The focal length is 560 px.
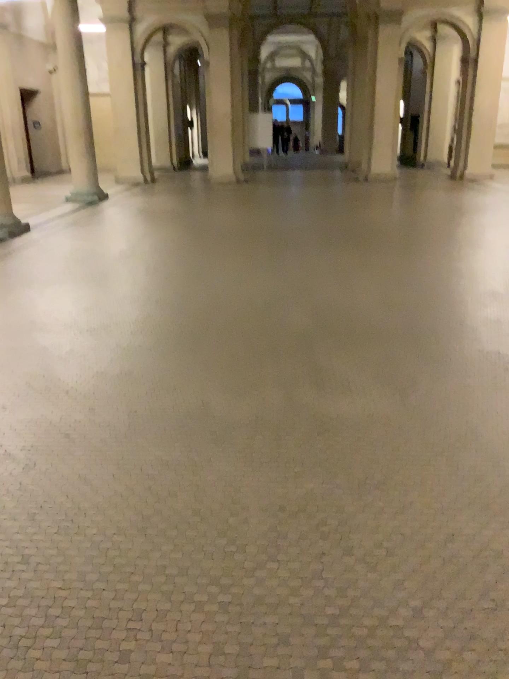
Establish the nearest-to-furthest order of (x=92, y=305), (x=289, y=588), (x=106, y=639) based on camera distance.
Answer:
(x=106, y=639)
(x=289, y=588)
(x=92, y=305)

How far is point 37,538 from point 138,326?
2.35 meters

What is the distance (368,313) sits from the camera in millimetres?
4512

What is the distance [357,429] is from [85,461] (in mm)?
1331

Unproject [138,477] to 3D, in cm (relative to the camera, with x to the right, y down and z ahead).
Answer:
(-51, 64, 249)

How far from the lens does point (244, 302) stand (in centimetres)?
482

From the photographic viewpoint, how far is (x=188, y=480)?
2.46 m

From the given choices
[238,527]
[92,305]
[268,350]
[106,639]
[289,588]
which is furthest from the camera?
[92,305]

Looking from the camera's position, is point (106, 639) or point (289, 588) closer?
point (106, 639)

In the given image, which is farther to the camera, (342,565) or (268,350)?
(268,350)

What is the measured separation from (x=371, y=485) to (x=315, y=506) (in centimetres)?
28

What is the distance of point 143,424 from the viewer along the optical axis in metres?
2.92

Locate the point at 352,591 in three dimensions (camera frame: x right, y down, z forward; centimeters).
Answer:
(33, 86, 187)

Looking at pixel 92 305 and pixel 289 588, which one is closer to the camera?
pixel 289 588

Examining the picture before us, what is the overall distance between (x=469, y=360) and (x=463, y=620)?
2.11 meters

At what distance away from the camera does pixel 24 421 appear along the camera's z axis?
2959mm

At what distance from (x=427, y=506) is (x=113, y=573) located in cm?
123

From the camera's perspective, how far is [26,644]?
1.70m

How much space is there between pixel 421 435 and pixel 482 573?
2.93 ft

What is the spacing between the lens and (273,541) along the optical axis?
210 cm

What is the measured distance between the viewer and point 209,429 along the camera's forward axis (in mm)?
2854

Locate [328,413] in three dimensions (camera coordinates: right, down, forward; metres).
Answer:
(0.40, 0.43, 2.99)

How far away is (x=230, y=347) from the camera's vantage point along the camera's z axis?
3891 mm
